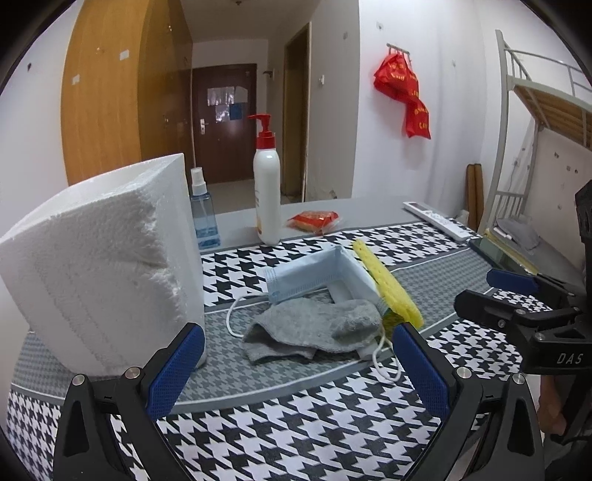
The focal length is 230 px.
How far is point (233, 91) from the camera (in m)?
2.792
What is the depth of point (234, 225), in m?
0.421
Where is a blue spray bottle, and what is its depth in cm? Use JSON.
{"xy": [204, 215], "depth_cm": 32.7}
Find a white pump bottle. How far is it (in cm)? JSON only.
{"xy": [266, 196], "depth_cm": 31.4}
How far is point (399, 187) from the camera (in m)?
1.495
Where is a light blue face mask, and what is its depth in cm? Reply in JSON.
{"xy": [315, 274], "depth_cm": 24.3}
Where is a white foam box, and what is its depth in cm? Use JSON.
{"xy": [104, 259], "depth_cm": 9.7}
